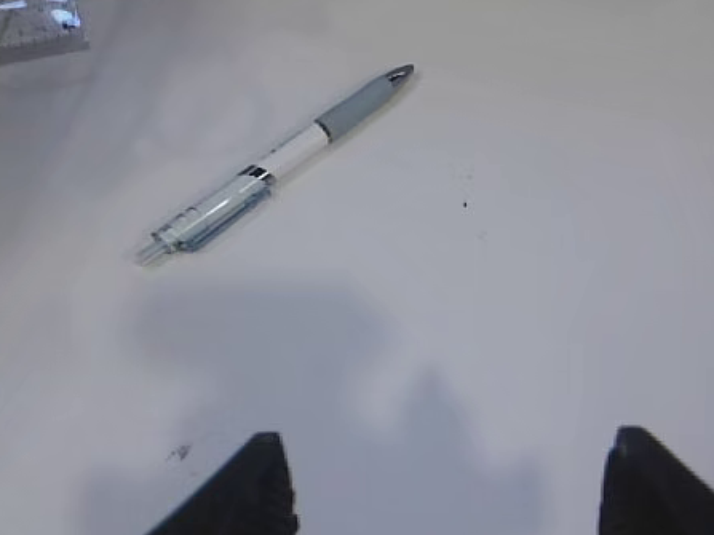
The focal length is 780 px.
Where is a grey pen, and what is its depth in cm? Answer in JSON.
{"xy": [210, 217], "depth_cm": 31.7}
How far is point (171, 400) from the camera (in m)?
0.296
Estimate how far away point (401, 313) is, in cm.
31.8
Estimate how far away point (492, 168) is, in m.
0.350
